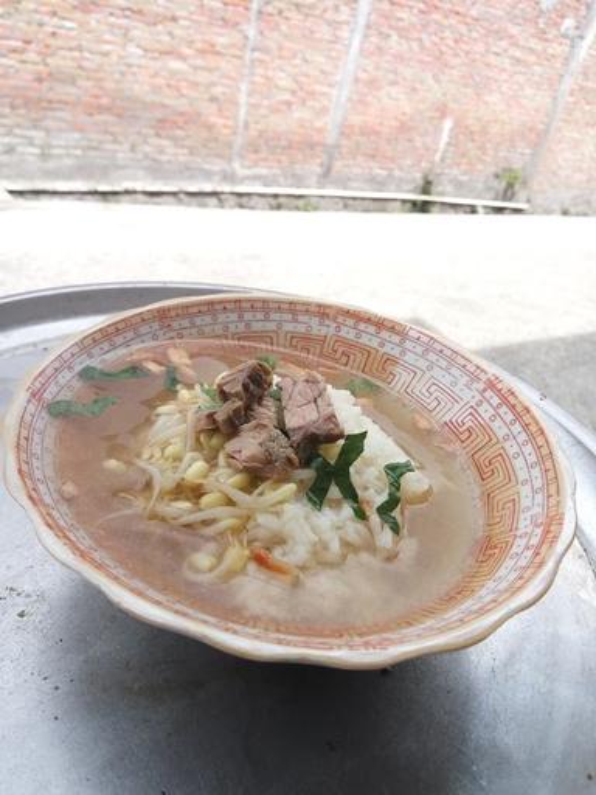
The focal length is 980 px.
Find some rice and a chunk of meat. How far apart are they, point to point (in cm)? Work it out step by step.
Rice: pixel (336, 514), depth ≈ 31.2 cm
Chunk of meat: pixel (308, 413), depth ≈ 31.1 cm
Gap in the image plane ≈ 3.3 cm
Depth gap = 31.2 - 31.1 = 0.1 cm
Total distance = √(gap in the image plane² + depth gap²) = √(3.3² + 0.1²) = 3.3 cm
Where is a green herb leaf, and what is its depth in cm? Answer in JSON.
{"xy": [339, 475], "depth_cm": 31.8}
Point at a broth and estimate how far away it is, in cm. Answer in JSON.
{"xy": [264, 592], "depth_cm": 28.3}
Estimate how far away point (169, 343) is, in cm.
35.2
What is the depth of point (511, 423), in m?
0.324
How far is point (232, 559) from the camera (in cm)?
29.0
